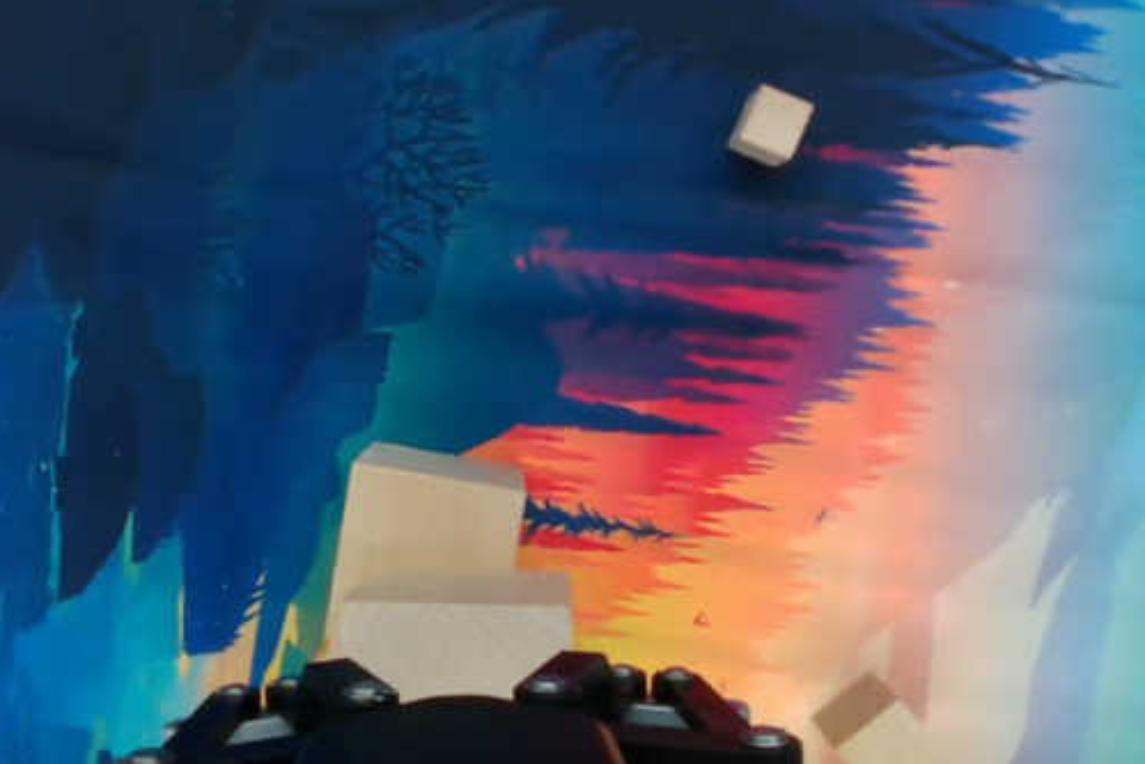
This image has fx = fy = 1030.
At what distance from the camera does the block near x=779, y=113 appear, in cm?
Approximately 36.9 centimetres.
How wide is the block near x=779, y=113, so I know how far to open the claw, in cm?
Approximately 2.2 centimetres.
